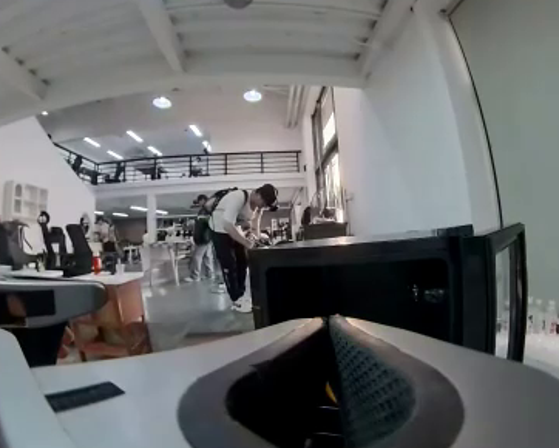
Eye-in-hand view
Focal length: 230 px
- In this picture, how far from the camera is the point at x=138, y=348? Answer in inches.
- 82.1 in
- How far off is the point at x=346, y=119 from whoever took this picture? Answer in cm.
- 315.2 cm
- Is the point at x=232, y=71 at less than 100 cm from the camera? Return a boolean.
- false
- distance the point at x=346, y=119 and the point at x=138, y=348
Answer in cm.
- 381.9 cm
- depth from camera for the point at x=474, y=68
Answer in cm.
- 101.8 cm
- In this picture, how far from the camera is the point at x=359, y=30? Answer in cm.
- 181.3 cm
